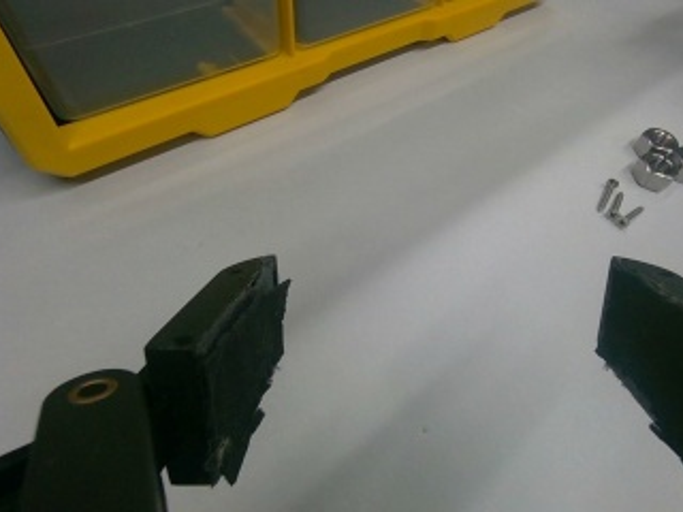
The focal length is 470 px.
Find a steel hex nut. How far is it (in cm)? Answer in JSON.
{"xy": [654, 167], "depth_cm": 26.7}
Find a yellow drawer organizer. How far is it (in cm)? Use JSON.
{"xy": [101, 77], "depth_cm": 20.4}
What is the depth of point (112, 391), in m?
0.063
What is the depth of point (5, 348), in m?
0.170
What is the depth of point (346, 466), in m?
0.161
